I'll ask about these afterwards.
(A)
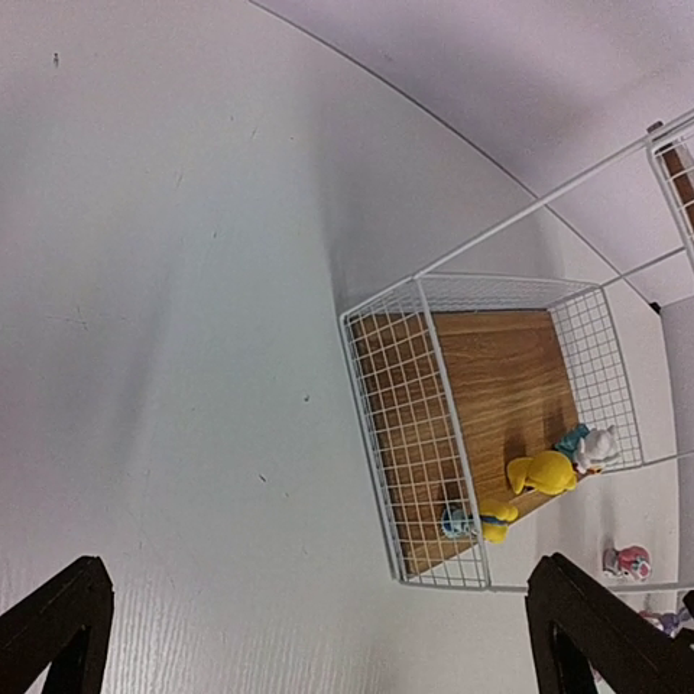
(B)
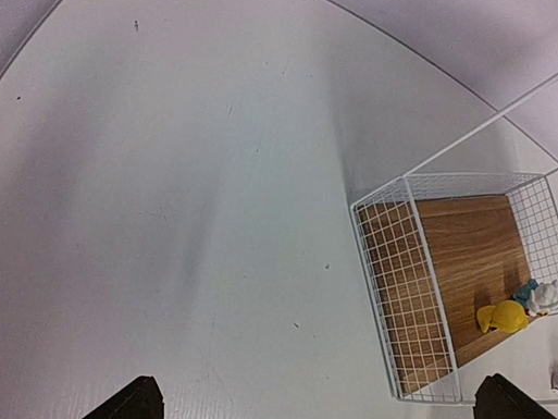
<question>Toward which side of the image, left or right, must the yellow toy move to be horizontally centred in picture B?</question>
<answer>Left.</answer>
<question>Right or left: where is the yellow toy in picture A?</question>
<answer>Right.</answer>
